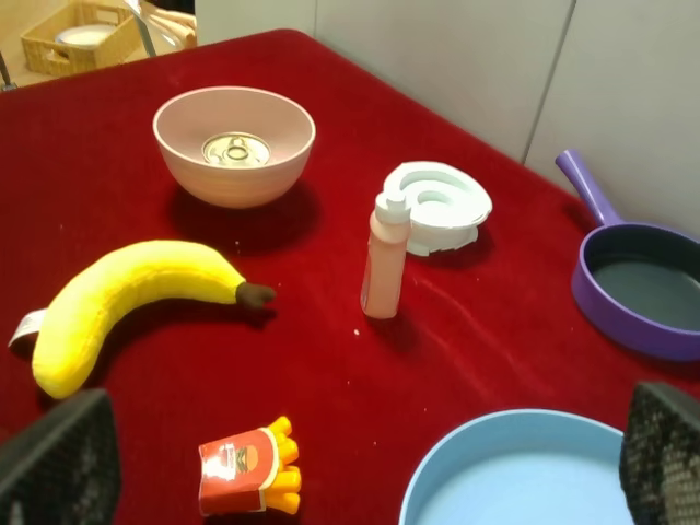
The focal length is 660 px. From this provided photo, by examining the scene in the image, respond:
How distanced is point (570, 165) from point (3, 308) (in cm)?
53.1

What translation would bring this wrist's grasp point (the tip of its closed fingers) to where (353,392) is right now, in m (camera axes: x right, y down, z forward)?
(-0.001, 0.065, 0.375)

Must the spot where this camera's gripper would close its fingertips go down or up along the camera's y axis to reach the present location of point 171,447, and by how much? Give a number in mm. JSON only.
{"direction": "down", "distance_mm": 92}

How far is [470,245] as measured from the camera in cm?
64.0

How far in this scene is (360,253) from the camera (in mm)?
615

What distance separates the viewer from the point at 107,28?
1.917 meters

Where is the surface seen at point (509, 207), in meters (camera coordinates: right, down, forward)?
(0.163, -0.059, 0.694)

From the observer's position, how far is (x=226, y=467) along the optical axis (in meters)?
0.408

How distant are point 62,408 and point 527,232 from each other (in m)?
0.602

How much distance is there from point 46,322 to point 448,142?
488 millimetres

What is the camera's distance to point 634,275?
635mm

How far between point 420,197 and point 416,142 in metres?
0.140

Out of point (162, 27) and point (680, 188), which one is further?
point (162, 27)

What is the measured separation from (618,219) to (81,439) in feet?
2.005

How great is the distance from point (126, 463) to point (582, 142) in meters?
0.535

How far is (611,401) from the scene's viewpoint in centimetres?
51.6

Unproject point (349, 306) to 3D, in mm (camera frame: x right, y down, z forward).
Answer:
(-3, 36, 560)

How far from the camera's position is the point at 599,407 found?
0.510m

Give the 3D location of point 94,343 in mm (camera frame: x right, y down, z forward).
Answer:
(-180, 56, 470)

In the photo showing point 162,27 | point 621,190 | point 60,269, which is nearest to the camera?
point 60,269

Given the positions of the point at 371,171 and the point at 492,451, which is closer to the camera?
the point at 492,451

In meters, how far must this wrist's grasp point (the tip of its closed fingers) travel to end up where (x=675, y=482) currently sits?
0.052

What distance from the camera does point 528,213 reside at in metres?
0.689

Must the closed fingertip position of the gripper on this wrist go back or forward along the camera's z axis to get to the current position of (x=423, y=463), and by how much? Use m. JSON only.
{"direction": "forward", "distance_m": 0.296}

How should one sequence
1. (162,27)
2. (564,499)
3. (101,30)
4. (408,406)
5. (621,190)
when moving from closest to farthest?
1. (564,499)
2. (408,406)
3. (621,190)
4. (162,27)
5. (101,30)

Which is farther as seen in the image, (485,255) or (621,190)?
(621,190)

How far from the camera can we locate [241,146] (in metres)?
0.667
